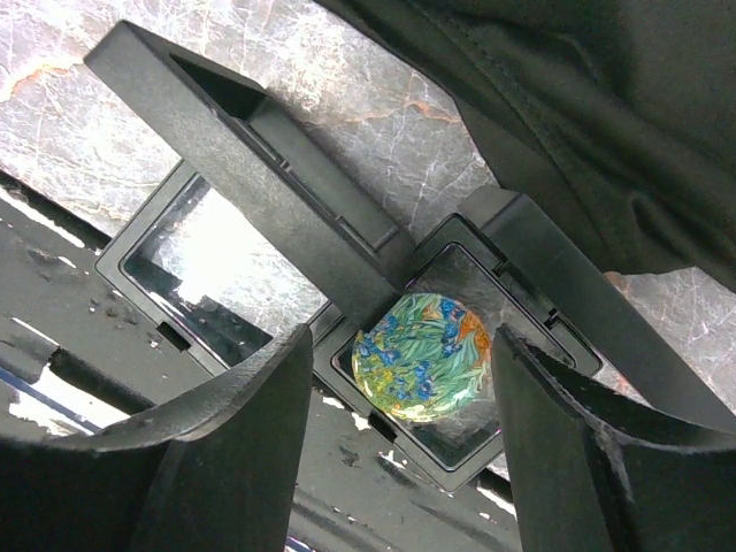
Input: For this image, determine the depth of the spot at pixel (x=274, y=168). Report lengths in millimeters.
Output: 91 millimeters.
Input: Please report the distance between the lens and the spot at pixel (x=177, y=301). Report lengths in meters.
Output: 0.173 meters.
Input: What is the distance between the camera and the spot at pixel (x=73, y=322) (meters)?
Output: 0.183 meters.
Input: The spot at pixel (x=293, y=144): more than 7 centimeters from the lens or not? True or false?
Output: True.
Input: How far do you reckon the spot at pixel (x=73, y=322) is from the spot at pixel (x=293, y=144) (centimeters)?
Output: 10.4 centimeters.
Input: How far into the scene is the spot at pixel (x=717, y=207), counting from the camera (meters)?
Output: 0.132 meters.
